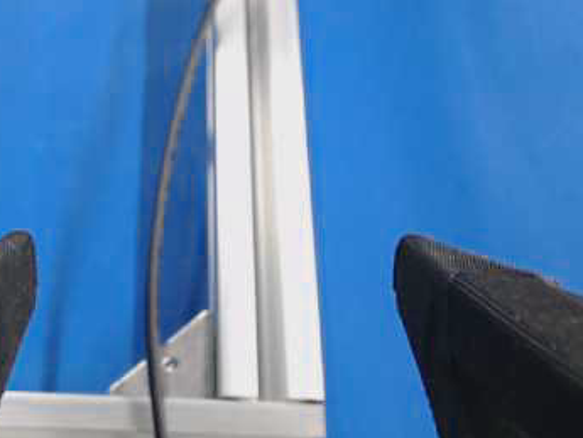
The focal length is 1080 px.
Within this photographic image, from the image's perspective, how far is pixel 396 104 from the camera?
397 millimetres

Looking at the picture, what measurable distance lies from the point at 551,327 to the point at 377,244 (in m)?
0.247

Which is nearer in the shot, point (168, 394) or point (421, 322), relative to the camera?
point (421, 322)

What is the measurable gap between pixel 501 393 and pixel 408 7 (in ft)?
1.096

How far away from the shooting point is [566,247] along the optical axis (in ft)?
1.219

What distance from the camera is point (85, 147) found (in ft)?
1.171

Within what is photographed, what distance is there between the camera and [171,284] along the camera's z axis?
0.332m

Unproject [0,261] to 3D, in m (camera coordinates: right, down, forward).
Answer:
(-0.037, 0.005, 0.136)

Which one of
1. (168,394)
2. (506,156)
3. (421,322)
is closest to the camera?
(421,322)

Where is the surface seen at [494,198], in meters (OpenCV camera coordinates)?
(0.070, -0.007, 0.379)

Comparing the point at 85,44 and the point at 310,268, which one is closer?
the point at 310,268

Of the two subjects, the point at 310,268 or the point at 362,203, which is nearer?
the point at 310,268

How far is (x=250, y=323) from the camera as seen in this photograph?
0.294 meters

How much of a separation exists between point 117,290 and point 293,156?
0.067 metres

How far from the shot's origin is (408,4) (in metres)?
0.432

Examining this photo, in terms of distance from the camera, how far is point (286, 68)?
0.353m

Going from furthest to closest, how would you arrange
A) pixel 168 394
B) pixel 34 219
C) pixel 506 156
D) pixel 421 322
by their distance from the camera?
1. pixel 506 156
2. pixel 34 219
3. pixel 168 394
4. pixel 421 322

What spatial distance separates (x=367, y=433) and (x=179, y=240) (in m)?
0.085

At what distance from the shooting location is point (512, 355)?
110mm

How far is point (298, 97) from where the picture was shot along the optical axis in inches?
13.64

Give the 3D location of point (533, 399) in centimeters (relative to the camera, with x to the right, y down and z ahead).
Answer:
(2.3, 1.7, 10.5)

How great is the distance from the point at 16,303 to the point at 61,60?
0.248m

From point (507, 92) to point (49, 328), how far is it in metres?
0.200
